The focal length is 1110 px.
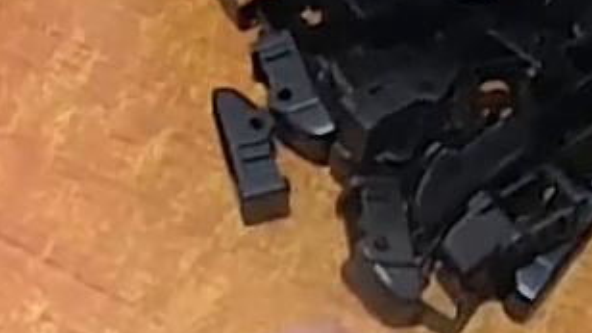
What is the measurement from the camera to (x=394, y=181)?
1.290ft

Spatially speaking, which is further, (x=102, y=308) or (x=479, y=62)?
(x=479, y=62)

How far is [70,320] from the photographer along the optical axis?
15.12 inches

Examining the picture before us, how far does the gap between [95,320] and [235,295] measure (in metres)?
0.05

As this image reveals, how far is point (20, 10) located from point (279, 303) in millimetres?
166

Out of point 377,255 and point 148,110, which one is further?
point 148,110

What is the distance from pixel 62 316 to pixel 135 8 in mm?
139

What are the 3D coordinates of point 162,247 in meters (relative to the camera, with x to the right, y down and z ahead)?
(-0.048, 0.029, 0.400)

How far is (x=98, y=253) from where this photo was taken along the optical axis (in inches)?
15.67

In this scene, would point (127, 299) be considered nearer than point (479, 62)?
Yes

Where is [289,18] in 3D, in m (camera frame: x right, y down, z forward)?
(-0.003, -0.060, 0.454)

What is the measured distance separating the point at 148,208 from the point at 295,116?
0.06m

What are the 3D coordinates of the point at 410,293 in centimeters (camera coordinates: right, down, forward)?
(3.9, 4.3, 37.9)

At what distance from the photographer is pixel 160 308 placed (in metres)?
0.39

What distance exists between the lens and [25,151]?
41.8cm

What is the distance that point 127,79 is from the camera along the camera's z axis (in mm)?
438

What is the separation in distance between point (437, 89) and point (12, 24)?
0.18 m

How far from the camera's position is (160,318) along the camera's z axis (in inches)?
15.23

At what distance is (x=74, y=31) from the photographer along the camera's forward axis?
17.66 inches

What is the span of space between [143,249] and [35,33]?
0.11m

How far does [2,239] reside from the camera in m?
0.40
